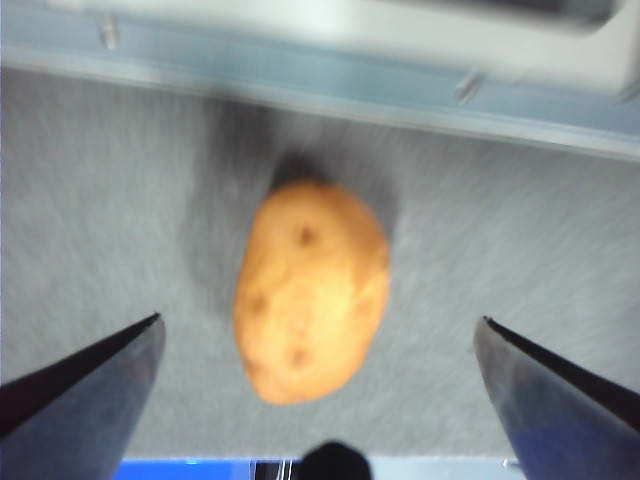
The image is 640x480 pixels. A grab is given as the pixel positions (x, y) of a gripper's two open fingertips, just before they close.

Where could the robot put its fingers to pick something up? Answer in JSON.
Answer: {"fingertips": [[207, 282], [401, 281]]}

